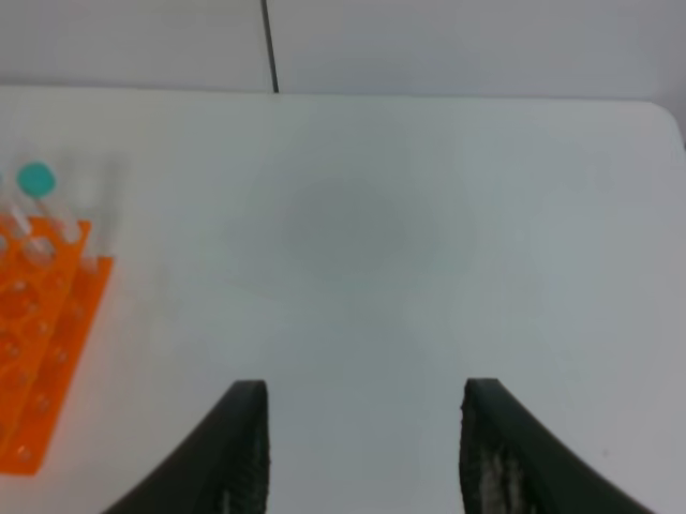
gripper to the teal-green cap: go left or go right? left
Please tell me the depth of the teal-green cap as seen from the camera. In mm, please. Roughly is fine. 380 mm
